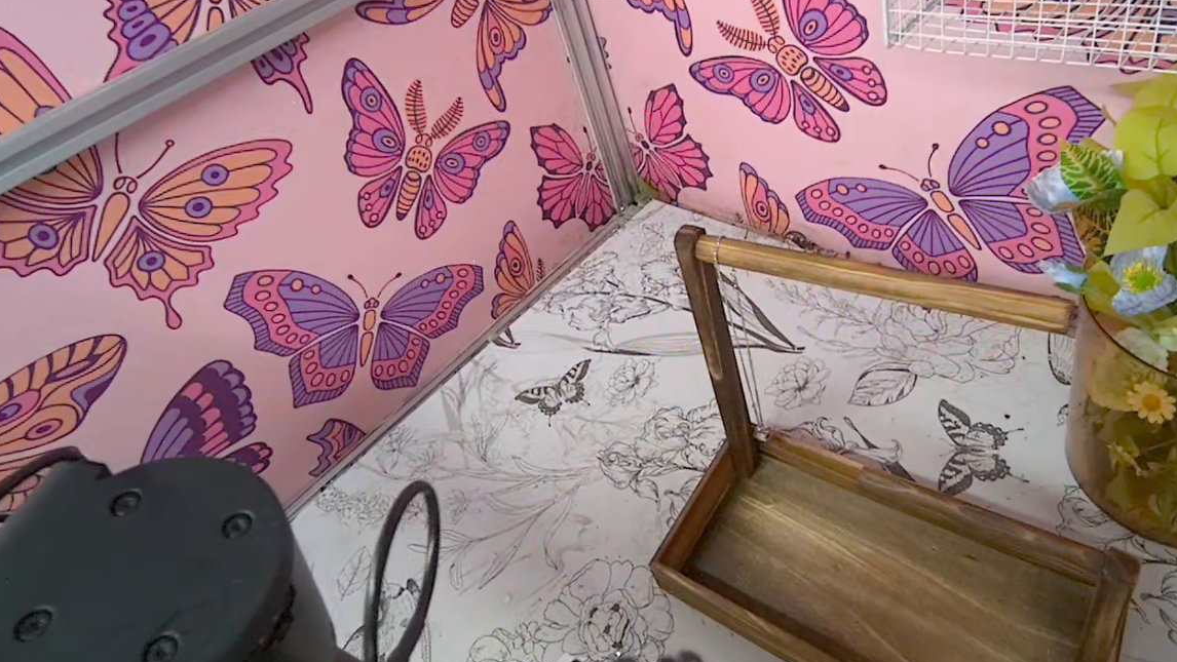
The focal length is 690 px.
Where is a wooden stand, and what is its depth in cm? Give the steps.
Position in the image: (947, 612)
Endpoints: (696, 488), (1136, 574)
Size in pixels = sqrt((1136 - 696)^2 + (574 - 488)^2) = 448 px
Physical size ≈ 32.1 cm
Distance = focal length * physical size / size in pixels = 690 * 32.1 / 448 = 49.4 cm
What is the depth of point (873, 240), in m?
0.78
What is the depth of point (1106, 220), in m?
0.43
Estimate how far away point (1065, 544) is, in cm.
47.6
